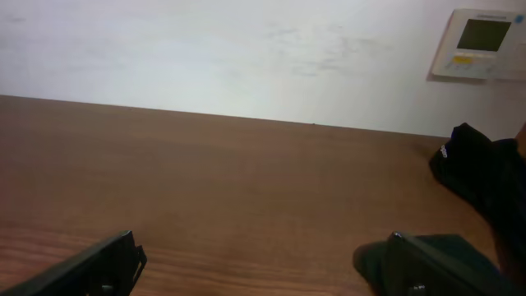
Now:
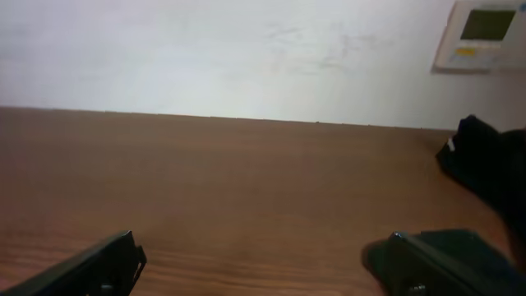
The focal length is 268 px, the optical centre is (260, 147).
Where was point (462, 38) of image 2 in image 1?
[458, 46]
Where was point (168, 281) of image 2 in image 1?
[161, 278]
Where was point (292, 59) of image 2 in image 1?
[292, 60]
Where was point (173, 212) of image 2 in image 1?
[167, 209]
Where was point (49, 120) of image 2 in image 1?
[43, 111]
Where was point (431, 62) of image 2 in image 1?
[427, 69]
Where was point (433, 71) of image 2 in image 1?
[429, 79]
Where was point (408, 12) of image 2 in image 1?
[408, 19]
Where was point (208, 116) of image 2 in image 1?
[205, 113]
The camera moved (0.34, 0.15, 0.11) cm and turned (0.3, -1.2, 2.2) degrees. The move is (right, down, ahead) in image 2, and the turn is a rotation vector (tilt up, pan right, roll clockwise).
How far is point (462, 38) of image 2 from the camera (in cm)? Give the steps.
Match in image 1: (458, 46)
Lens distortion: small
With the camera's turn undone = (458, 46) rotated by (-0.3, 1.2, -2.2) degrees = (462, 38)
Disparity in x = 462 - 462 = 0 px, too small to triangulate
Estimated depth ≈ 51.4 cm
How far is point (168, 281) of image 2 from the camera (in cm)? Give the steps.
Match in image 1: (161, 278)
Lens distortion: small
With the camera's turn undone = (161, 278) rotated by (-0.3, 1.2, -2.2) degrees = (172, 282)
Disparity in x = 172 - 168 = 4 px, too small to triangulate
Estimated depth ≈ 26.4 cm
